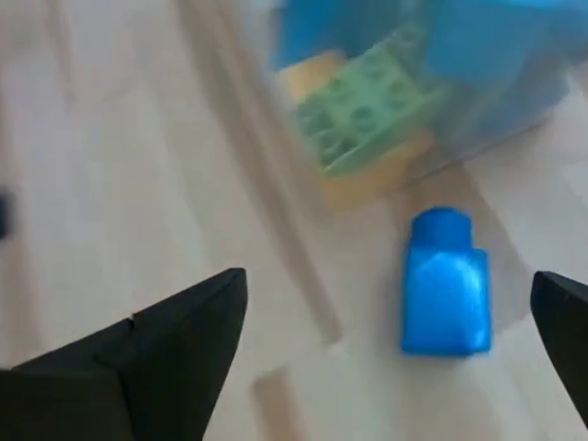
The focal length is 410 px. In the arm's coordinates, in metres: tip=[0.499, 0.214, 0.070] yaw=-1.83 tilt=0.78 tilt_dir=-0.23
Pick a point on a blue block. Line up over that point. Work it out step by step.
Blue block: pixel (446, 275)
Going straight down, the gripper lands at: (381, 330)
Gap right in the picture ≈ 0.024 m
Gap up in the picture ≈ 0.016 m
Picture right, in the arm's axes = (cos(yaw), sin(yaw)) = (cos(-1.83), sin(-1.83)) = (-0.256, -0.967)
Picture up, in the arm's axes = (-sin(yaw), cos(yaw)) = (0.967, -0.256)
Move = gap right × picture right + gap up × picture up = 0.024 × (-0.256, -0.967) + 0.016 × (0.967, -0.256) = (0.009, -0.027) m
Goal = tip + move = (0.499, 0.214) + (0.009, -0.027) = (0.508, 0.187) m
Length of the move = √(0.009² + (-0.027)²) = 0.028 m
Already lined up (within 0.02 m)? 0.028 ≥ 0.02, so no
